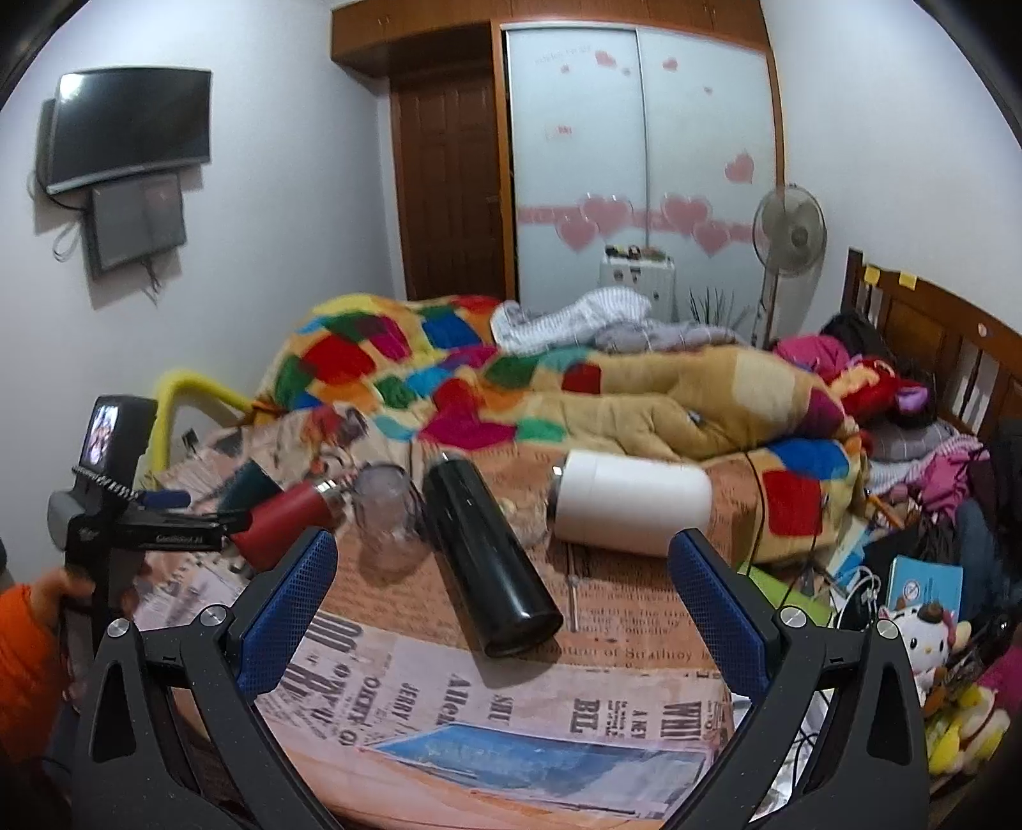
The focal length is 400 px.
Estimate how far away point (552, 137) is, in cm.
166.3
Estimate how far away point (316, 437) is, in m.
0.637
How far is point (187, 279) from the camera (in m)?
1.070
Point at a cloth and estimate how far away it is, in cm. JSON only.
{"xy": [519, 332], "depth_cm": 103.8}
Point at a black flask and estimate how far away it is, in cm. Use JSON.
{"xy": [509, 603], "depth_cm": 24.9}
